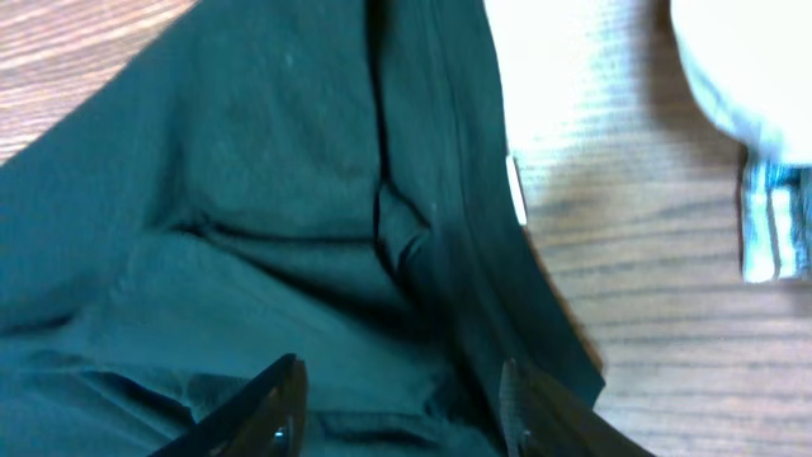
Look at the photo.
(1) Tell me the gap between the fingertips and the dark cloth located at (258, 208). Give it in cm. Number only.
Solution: 12.7
